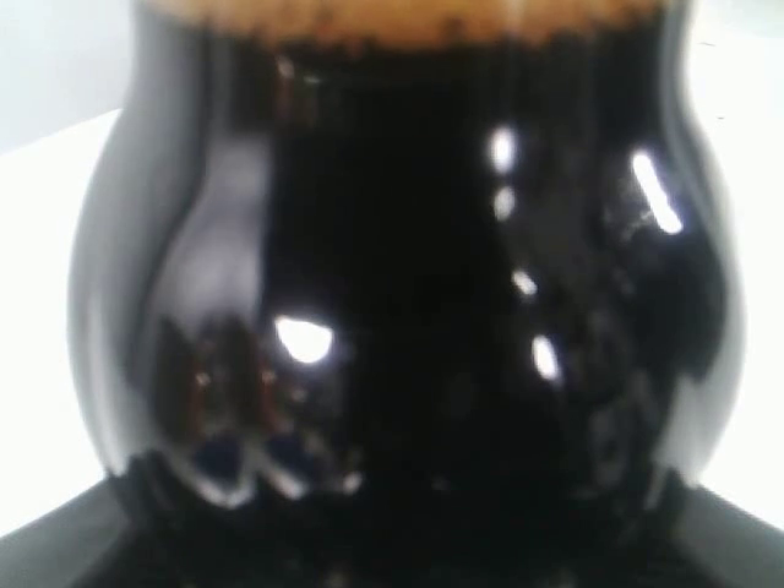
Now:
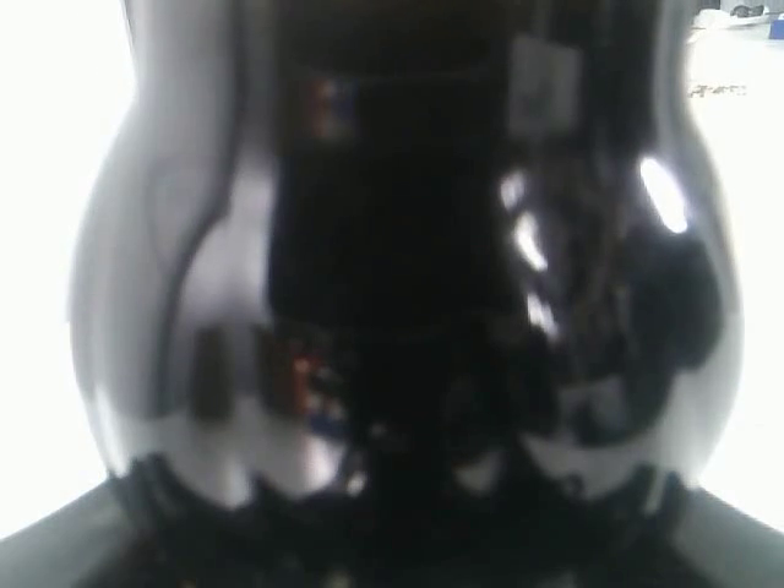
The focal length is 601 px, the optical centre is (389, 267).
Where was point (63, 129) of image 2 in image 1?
out of view
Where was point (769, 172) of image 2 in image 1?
out of view
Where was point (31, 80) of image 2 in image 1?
out of view
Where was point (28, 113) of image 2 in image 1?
out of view
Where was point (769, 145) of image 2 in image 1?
out of view
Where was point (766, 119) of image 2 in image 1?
out of view
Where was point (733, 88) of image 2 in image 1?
out of view
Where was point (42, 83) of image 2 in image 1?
out of view
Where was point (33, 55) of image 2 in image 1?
out of view
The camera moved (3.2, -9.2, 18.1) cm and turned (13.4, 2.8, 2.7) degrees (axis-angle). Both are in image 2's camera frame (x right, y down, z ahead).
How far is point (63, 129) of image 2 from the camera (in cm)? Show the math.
Same point in image 1: out of view, so can't triangulate
Depth by eye ≈ 77.9 cm
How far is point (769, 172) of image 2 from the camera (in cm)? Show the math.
Same point in image 1: out of view, so can't triangulate
Depth by eye ≈ 65.8 cm
